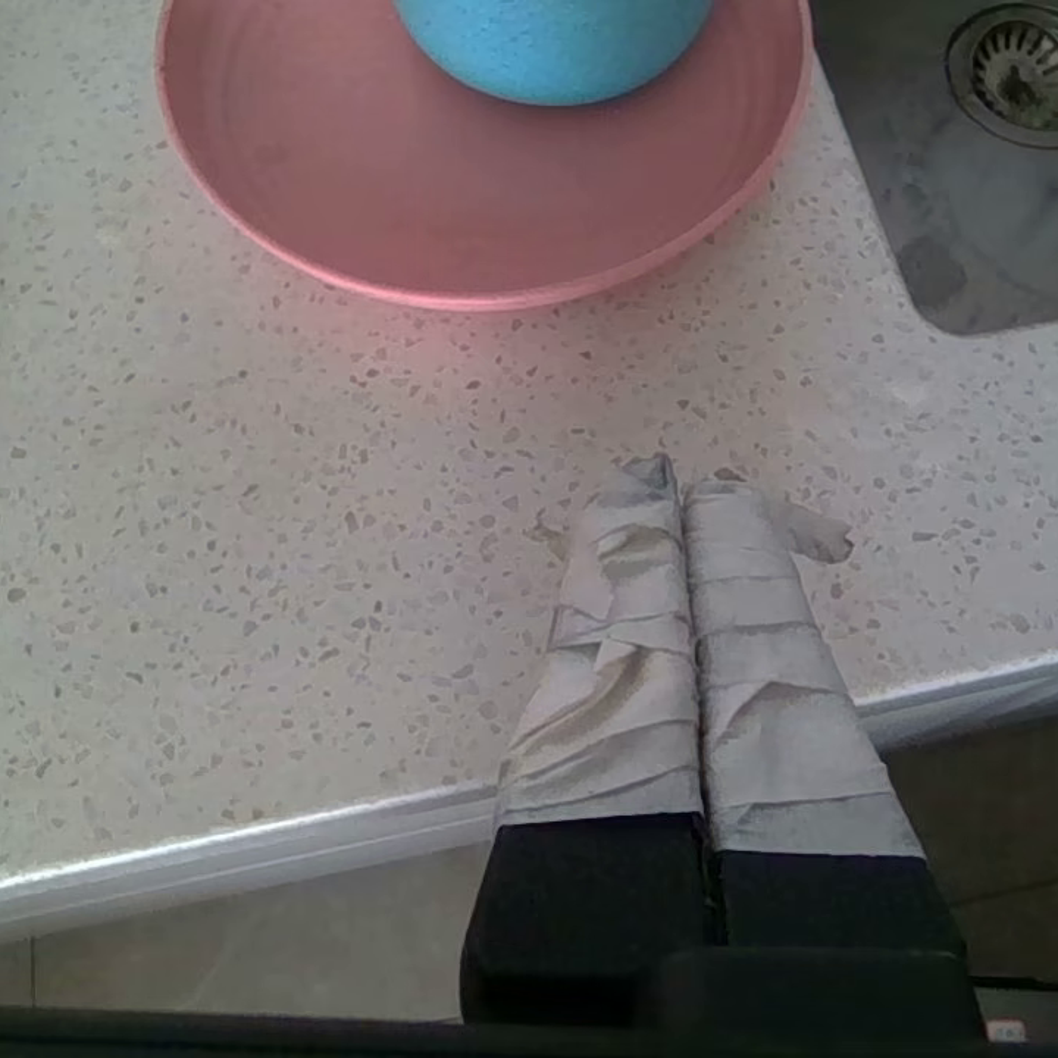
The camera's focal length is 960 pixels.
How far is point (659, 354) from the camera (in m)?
0.280
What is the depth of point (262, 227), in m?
0.266
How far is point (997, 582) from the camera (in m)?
0.260
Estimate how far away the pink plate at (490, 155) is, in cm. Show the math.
True size ~ 16.4 cm
Edges: (182, 155), (779, 155)
Apparent size = 779 - 182 = 597 px
Distance from the camera = focal length * true size / apparent size = 960 * 16.4 / 597 = 26.4 cm
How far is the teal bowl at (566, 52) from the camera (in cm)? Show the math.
True size ~ 7.6 cm
Edges: (426, 52), (681, 52)
Apparent size = 681 - 426 = 255 px
Distance from the camera = focal length * true size / apparent size = 960 * 7.6 / 255 = 28.6 cm
